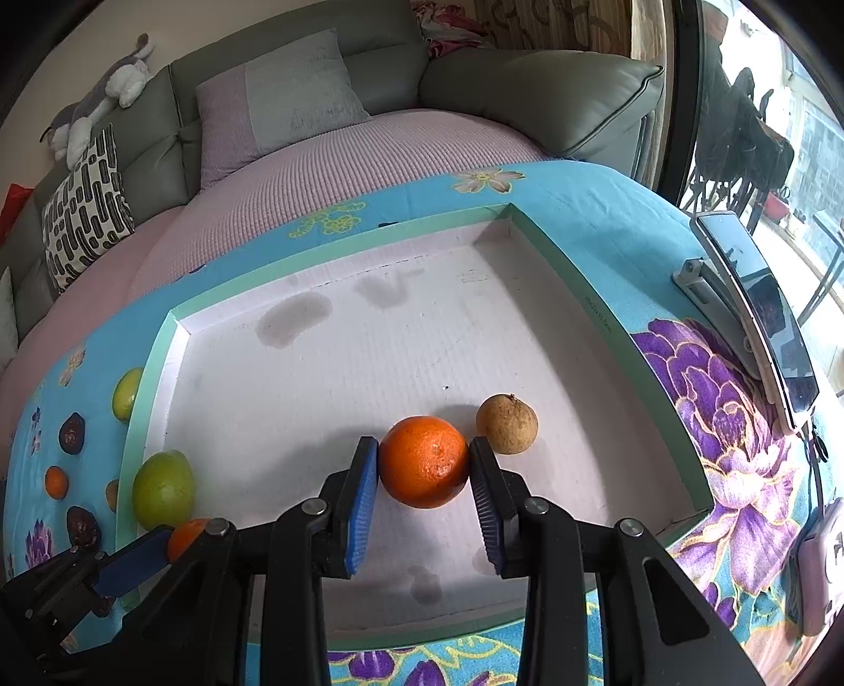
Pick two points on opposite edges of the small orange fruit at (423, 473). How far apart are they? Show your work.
Physical span ≈ 3.3 cm
Edges: (423, 416), (423, 508)
Span in the image = 508 − 416 = 92 px
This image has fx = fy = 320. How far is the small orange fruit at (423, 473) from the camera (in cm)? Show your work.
Distance = focal length × physical span ÷ span in the image = 320 × 3.3 ÷ 92 = 11.5 cm
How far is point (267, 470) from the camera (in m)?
0.150
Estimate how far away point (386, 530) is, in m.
0.127
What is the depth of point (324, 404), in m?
0.169
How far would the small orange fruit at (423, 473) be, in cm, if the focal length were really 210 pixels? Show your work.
Distance = focal length × physical span ÷ span in the image = 210 × 3.3 ÷ 92 = 7.5 cm
